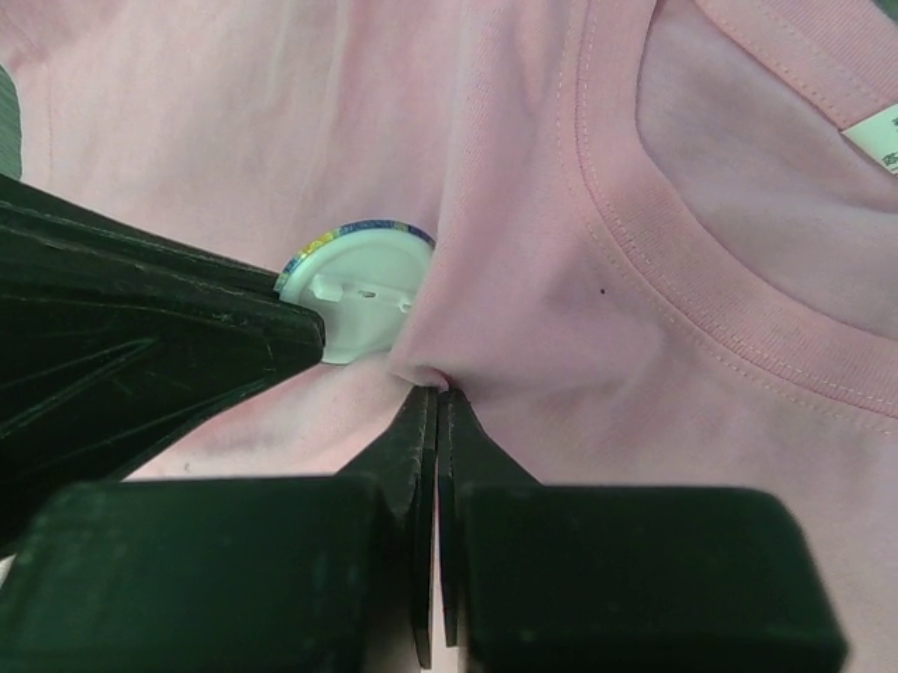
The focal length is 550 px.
Input: How close are the fingertips to the white label, distance-wise? Round it.
Output: 5 inches
Input: Looking at the image, does the clothing sit to the right of the end effector? (yes/no)
Output: yes
